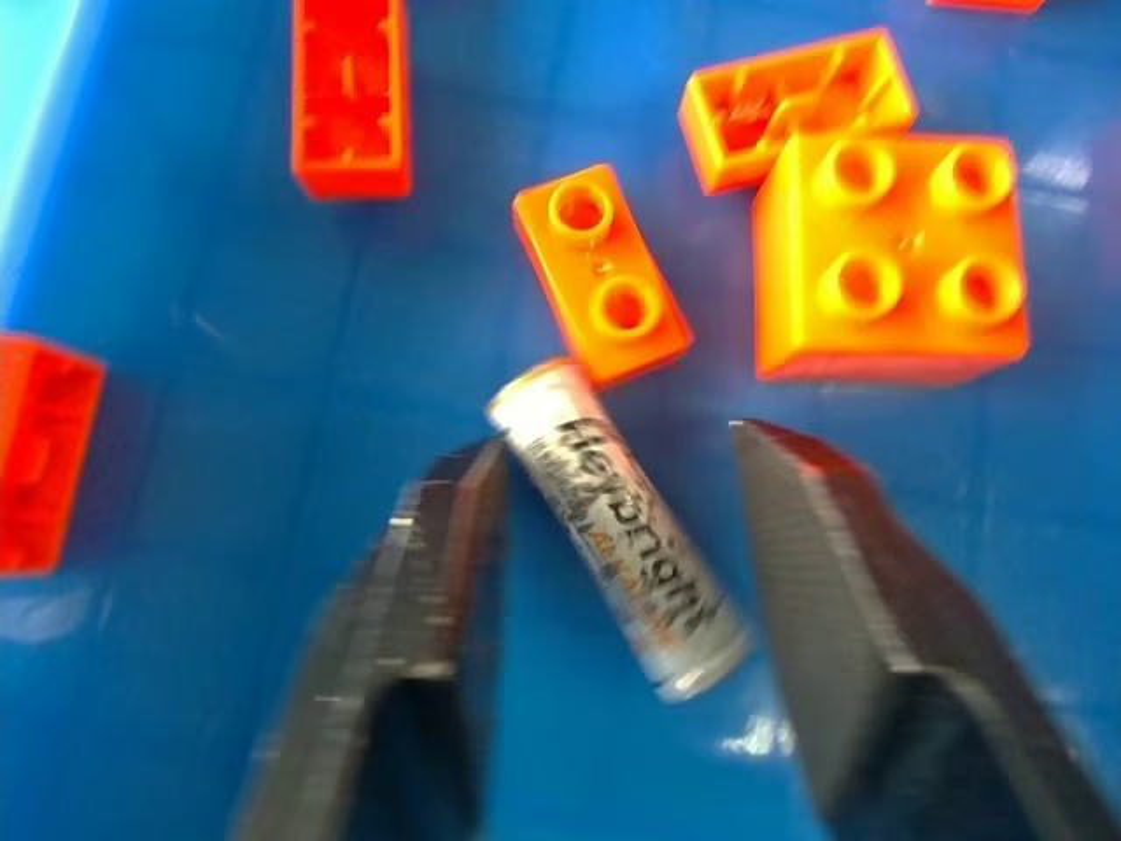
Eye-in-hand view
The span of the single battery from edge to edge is 13 millimeters.
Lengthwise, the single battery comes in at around 48 millimeters.
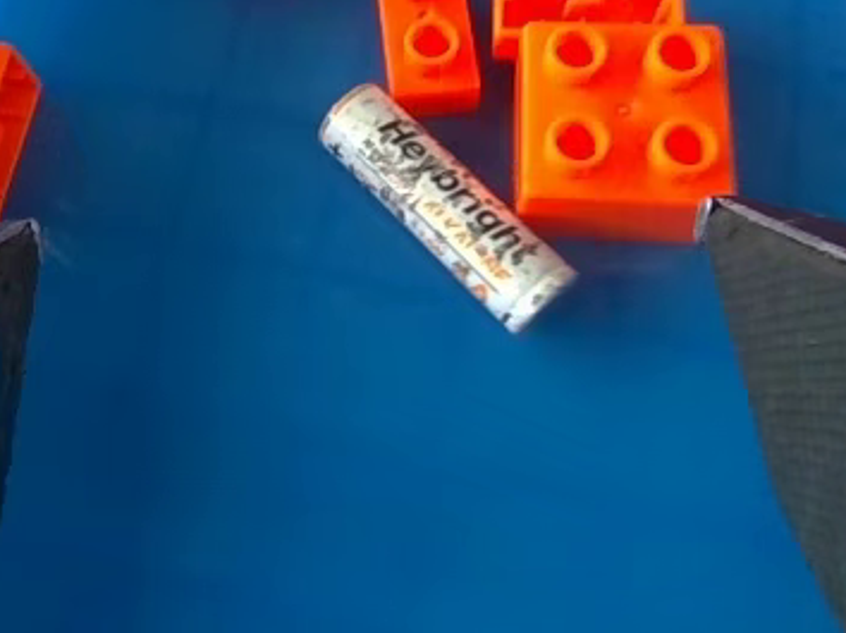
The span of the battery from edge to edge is 13 millimeters.
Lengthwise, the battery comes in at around 46 millimeters.
